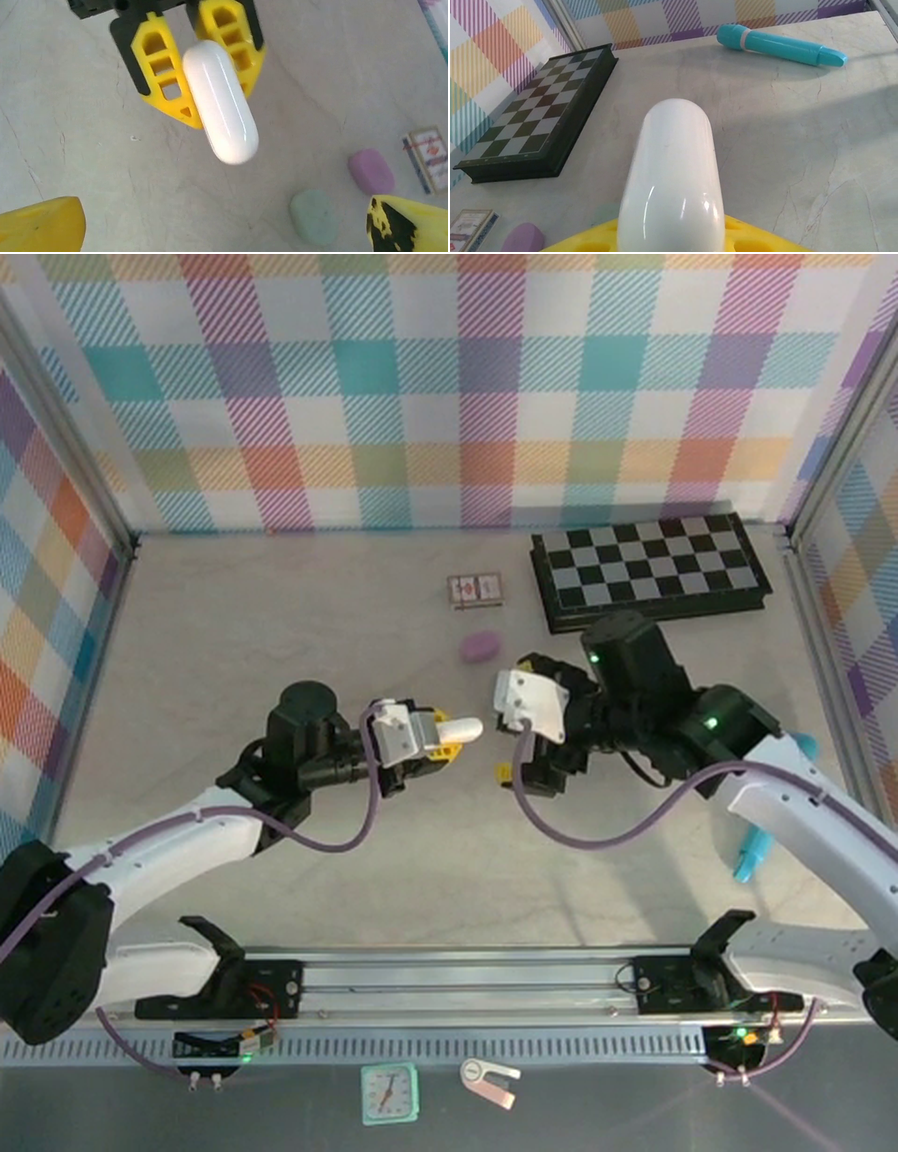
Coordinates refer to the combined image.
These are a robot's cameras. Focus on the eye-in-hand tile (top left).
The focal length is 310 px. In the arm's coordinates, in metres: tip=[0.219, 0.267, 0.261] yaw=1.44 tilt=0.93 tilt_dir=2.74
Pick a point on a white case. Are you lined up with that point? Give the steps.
White case: pixel (220, 103)
Going straight down, the gripper lands at: (140, 231)
Offset right in the picture ≈ 0.006 m
Offset up in the picture ≈ 0.045 m
Picture right, in the arm's axes = (cos(yaw), sin(yaw)) = (cos(1.44), sin(1.44)) = (0.130, 0.991)
Picture up, in the arm's axes = (-sin(yaw), cos(yaw)) = (-0.991, 0.130)
Move = offset right × picture right + offset up × picture up = 0.006 × (0.130, 0.991) + 0.045 × (-0.991, 0.130) = (-0.044, 0.012) m
Goal = tip + move = (0.219, 0.267) + (-0.044, 0.012) = (0.175, 0.279) m
Length of the move = √((-0.044)² + 0.012²) = 0.046 m
Lined up (within 0.02 m)? 0.046 ≥ 0.02, so no
